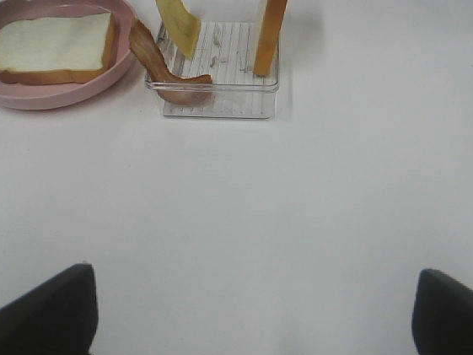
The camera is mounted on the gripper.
> Am I to the right of the yellow cheese slice seen at (x=183, y=25), meaning I should slide left?
A) No
B) Yes
B
> Find the offset of the plate seen at (x=18, y=96) from the fingertip point, expressed in the gripper frame.
A) left 237mm, up 5mm, forward 339mm
B) right 237mm, up 5mm, forward 339mm
A
> What's the distance between the gripper's fingertips and the orange-brown crust seen at (x=53, y=76)?
A) 934mm
B) 440mm
B
> Give the along-axis distance from the fingertip plane to the yellow cheese slice seen at (x=183, y=25).
A) 632mm
B) 434mm
C) 1342mm
D) 921mm
B
> vertical distance from gripper axis to the yellow cheese slice seen at (x=183, y=25) (tool frame)?
A) down 72mm
B) up 72mm
B
